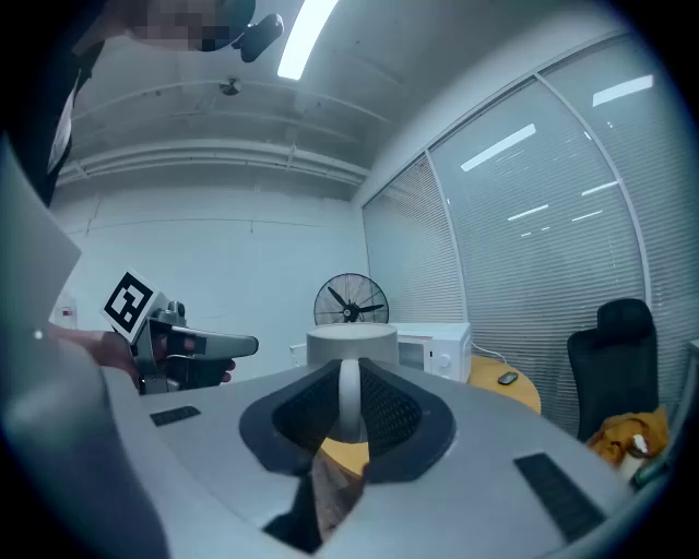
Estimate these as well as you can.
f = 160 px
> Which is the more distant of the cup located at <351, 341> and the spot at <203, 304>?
I think the spot at <203, 304>.
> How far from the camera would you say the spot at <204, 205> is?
4.8ft or so.
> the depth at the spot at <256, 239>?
It's about 5.6ft away.
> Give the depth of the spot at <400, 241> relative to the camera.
Depth: 5.1ft.
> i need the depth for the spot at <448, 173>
It's roughly 3.4ft from the lens.
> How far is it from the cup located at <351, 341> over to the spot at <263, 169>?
Looks like 8.5ft.
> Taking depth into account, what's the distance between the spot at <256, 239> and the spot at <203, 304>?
They're about 2.9ft apart.
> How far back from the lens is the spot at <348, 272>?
It's about 7.0ft away.
